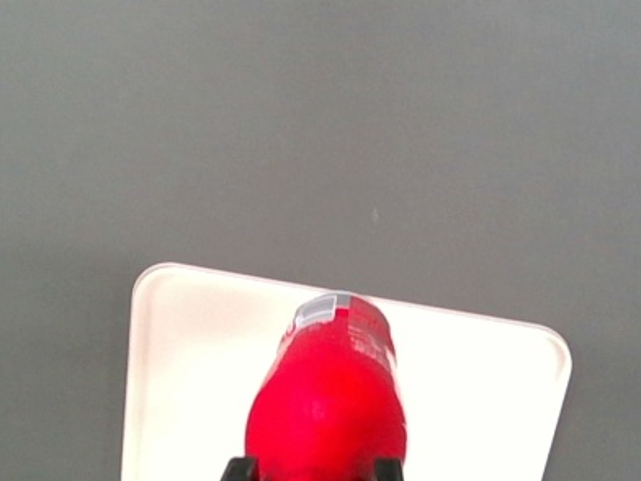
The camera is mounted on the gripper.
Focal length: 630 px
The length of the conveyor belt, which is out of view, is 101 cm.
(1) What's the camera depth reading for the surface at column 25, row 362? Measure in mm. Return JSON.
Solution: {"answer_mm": 499}
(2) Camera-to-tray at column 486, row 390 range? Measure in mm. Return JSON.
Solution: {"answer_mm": 461}
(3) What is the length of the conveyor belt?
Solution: The conveyor belt is 101 cm long.
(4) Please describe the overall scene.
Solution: A shiny red object, rounded and with a grey and white patch near its far end, is positioned over a pale tray with rounded corners. The tray rests on a plain grey surface, and two dark gripper tips are visible at the bottom edge of the image.
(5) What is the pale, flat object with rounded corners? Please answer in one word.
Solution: Tray
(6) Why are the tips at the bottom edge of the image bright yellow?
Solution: The tips at the bottom edge are not yellow; they are black.
